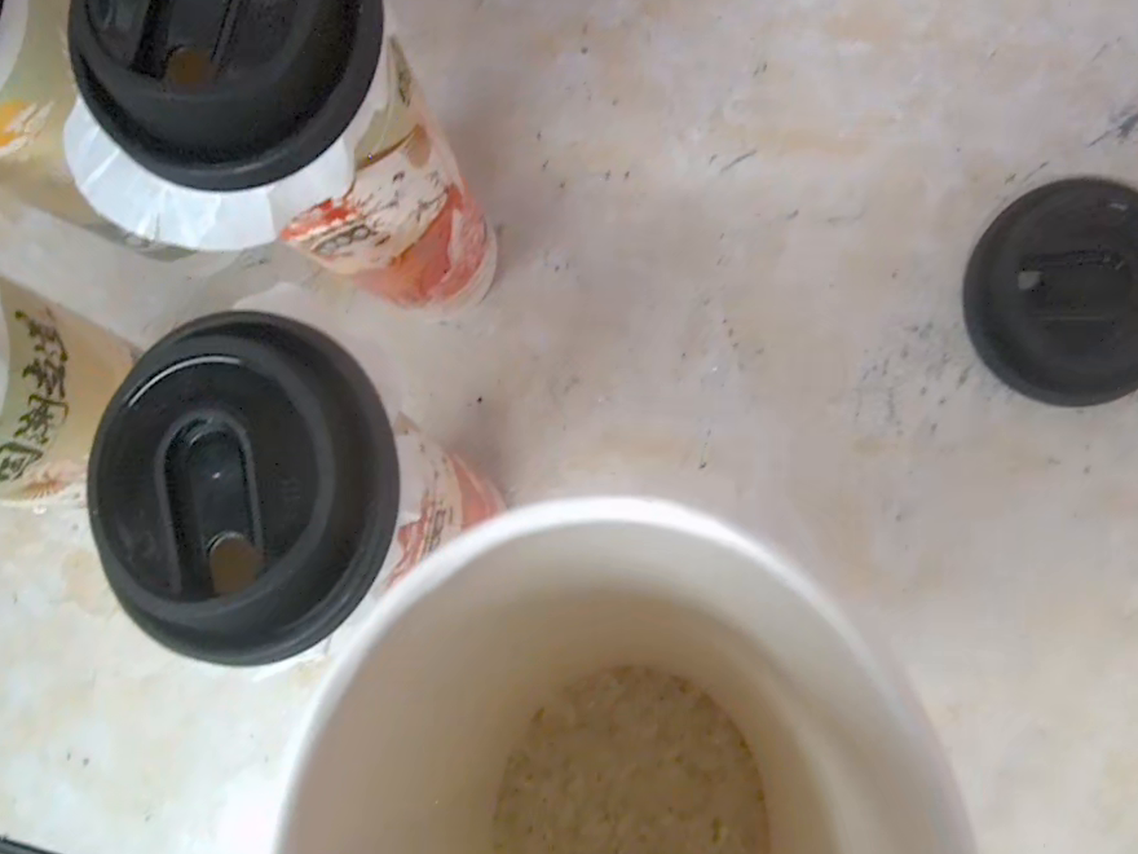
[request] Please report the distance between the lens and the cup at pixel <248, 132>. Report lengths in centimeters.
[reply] 23.9 centimeters
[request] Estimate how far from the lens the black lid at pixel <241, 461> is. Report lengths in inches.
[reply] 9.0 inches
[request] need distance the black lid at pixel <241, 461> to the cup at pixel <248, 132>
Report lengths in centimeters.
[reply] 8.6 centimeters
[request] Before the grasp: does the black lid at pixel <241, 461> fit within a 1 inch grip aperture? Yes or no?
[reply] no
